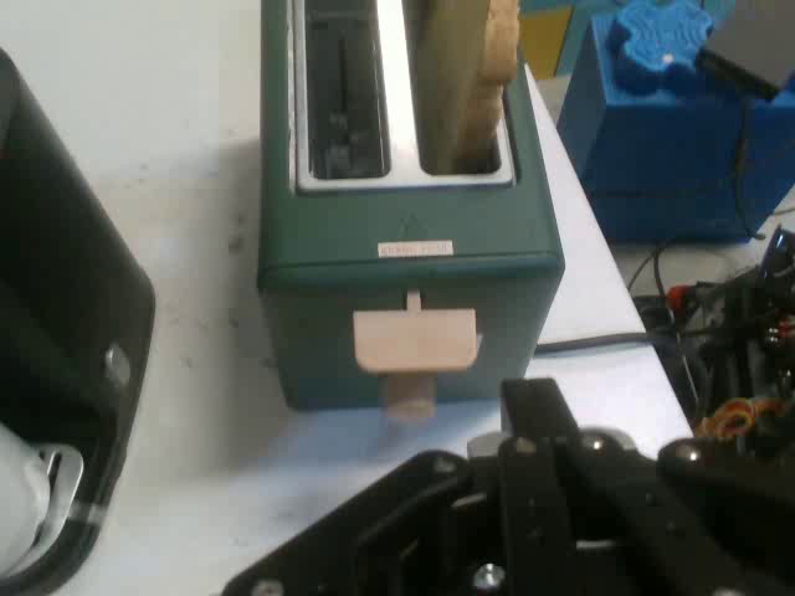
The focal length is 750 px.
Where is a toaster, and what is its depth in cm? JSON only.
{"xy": [410, 248], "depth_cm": 30.7}
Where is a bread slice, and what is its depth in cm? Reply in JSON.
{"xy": [471, 62], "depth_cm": 32.6}
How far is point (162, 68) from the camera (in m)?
0.566
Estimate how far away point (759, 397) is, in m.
0.756
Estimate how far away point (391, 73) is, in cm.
35.4
